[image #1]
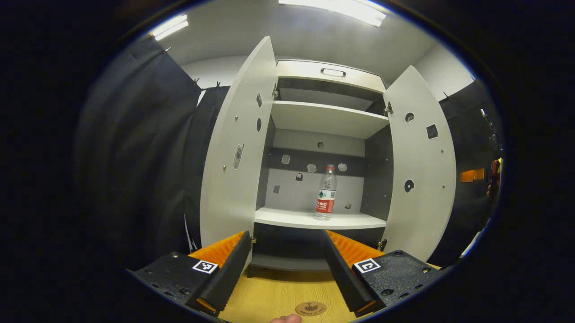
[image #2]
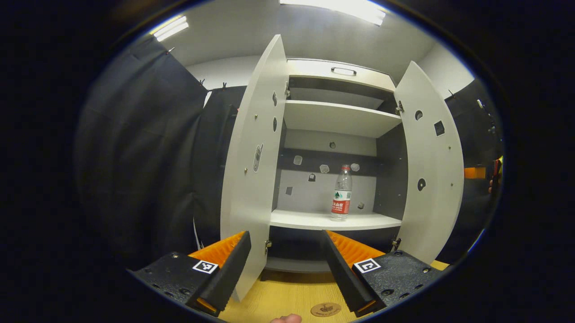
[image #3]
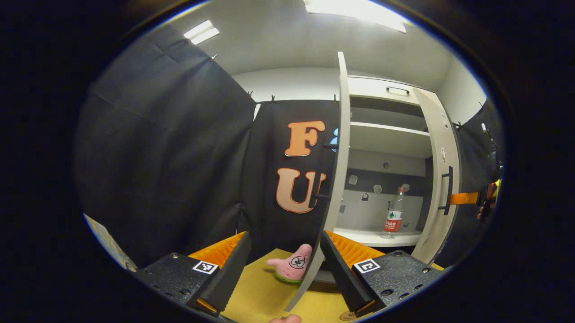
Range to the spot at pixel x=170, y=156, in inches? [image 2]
That's 24.7 inches.

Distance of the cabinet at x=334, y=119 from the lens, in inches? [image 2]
The cabinet at x=334, y=119 sits about 21.6 inches away.

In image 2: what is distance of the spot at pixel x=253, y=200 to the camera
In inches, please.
About 9.5 inches.

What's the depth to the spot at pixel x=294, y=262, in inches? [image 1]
Somewhere near 16.5 inches.

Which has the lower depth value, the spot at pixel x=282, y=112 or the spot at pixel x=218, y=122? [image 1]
It looks like the spot at pixel x=218, y=122 is nearer.

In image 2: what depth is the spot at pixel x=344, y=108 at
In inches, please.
17.8 inches or so.

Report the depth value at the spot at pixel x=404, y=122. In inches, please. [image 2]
About 15.2 inches.

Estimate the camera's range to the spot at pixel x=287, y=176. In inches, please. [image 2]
Roughly 26.9 inches from the viewpoint.

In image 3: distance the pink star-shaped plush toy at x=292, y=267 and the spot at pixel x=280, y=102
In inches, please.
That's roughly 51.5 inches.

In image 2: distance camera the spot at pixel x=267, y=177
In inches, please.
The camera is 12.8 inches from the spot at pixel x=267, y=177.

